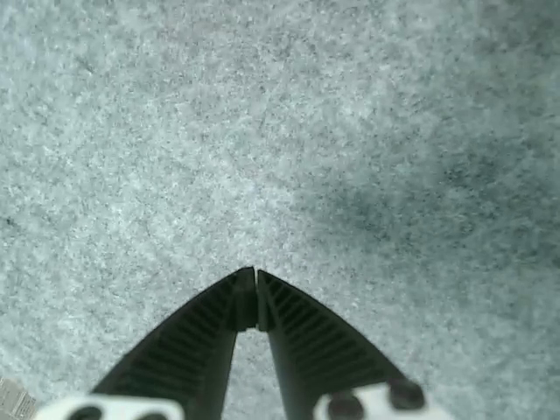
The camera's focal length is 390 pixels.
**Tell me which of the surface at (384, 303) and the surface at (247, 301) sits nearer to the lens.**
The surface at (247, 301) is closest.

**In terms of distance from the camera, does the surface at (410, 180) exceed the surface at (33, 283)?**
No.

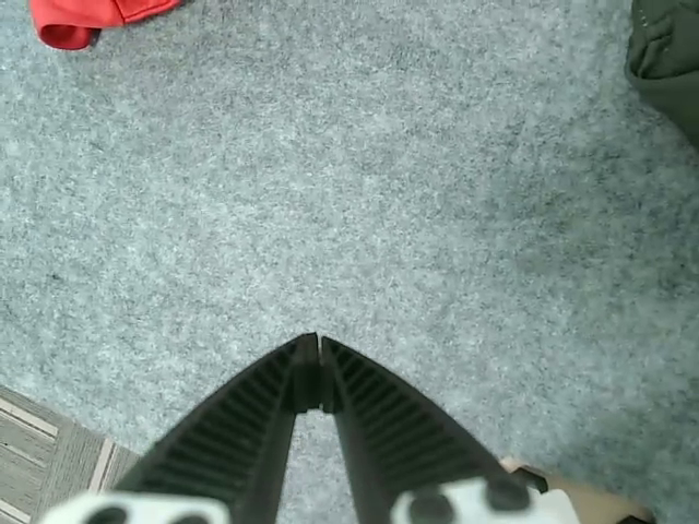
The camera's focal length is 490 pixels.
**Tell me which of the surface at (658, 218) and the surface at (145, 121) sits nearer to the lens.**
The surface at (658, 218) is closest.

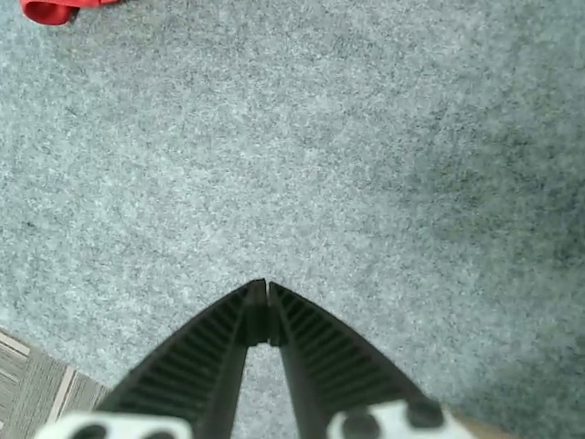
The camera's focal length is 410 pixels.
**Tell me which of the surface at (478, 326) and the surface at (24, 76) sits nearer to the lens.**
The surface at (478, 326) is closest.

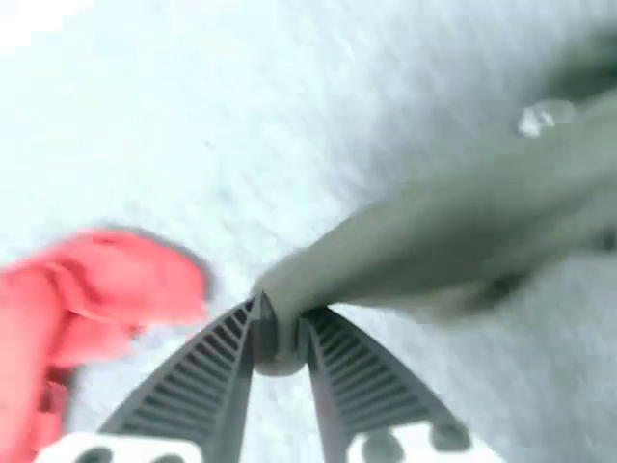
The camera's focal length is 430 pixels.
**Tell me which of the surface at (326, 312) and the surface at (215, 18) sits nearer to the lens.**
The surface at (326, 312) is closest.

